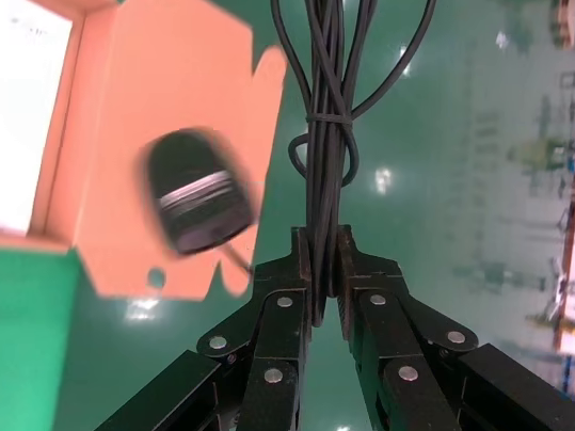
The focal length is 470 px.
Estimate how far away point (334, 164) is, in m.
0.13
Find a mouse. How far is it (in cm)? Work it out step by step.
Position in the image: (197, 189)
Edge pixels: (171, 131), (219, 246)
Apparent span = √((219 − 171)² + (246 − 131)²) = 125 px
Actual span ≈ 14.0 cm
Distance = focal length × actual span / apparent span = 470 × 14.0 / 125 = 52.6 cm
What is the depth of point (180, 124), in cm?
48.7
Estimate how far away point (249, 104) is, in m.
0.56
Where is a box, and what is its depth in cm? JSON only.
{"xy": [159, 78], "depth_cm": 46.0}
